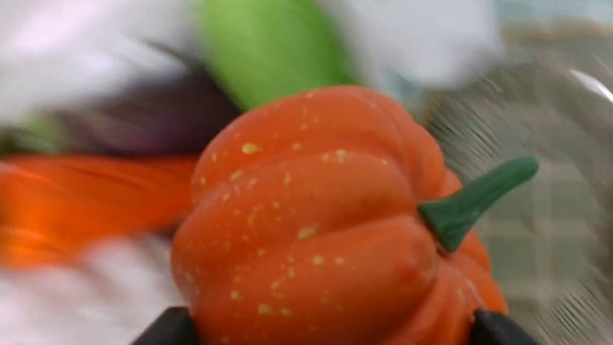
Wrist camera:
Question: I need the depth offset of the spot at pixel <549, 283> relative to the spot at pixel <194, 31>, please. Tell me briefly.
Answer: Roughly 116 mm farther from the camera.

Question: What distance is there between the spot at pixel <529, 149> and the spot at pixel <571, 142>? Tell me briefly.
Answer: Around 35 mm.

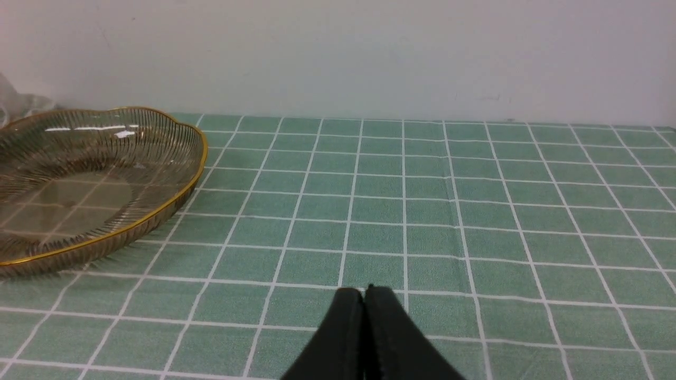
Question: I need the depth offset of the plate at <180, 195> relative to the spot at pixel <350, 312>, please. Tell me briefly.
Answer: Roughly 268 mm farther from the camera.

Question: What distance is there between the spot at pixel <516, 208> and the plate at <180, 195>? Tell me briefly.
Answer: Around 270 mm.

